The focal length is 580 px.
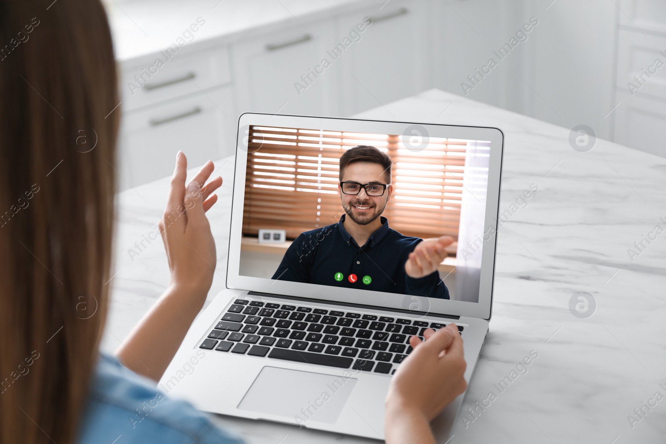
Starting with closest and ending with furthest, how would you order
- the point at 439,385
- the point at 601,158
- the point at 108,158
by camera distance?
the point at 108,158 < the point at 439,385 < the point at 601,158

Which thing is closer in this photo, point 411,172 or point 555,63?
point 411,172

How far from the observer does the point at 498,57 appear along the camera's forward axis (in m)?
3.30

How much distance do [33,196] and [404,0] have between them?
2864mm

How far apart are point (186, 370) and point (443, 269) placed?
1.29 ft

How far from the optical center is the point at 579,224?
1.16 metres

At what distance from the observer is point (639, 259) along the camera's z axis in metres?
1.04

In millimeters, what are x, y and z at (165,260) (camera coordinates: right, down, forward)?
(-323, 75, 1116)

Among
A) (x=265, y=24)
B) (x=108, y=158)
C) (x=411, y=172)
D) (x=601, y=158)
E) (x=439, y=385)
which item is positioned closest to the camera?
(x=108, y=158)

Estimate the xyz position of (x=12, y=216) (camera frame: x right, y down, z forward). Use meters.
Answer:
(-0.21, 0.00, 0.38)

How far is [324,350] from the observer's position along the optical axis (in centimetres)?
79

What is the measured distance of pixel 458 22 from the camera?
10.4 ft

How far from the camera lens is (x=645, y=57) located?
2.89 metres

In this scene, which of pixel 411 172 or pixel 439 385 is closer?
pixel 439 385

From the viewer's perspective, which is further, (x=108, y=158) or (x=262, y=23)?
(x=262, y=23)

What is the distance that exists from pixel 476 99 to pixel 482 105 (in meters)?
1.90

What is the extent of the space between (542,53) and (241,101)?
71.1 inches

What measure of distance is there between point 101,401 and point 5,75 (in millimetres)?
227

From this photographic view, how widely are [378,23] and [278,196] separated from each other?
2.26 m

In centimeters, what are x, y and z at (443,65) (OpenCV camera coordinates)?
(62, -87, 323)

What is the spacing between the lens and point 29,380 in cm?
38

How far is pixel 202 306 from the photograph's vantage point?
0.83m

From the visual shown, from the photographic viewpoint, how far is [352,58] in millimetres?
2984
